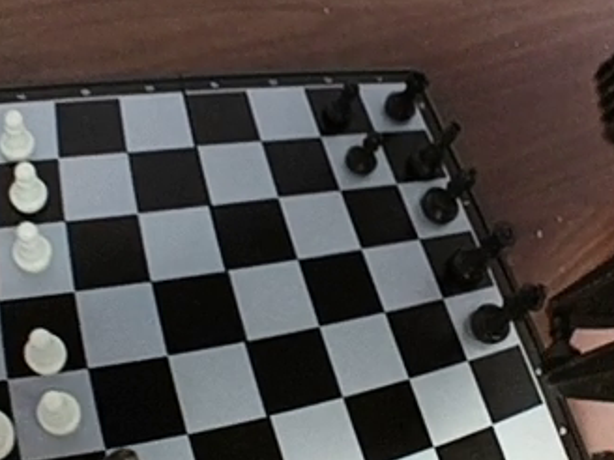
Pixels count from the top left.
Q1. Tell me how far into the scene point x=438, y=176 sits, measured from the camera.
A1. The camera is 32.2 cm from point x=438, y=176.

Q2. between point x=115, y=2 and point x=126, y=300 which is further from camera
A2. Point x=115, y=2 is deeper.

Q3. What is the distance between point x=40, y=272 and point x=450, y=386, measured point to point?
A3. I'd say 17.9 cm.

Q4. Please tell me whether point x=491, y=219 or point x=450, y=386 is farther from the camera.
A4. Farther: point x=491, y=219

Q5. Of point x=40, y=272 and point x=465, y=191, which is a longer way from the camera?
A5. Point x=465, y=191 is further away.

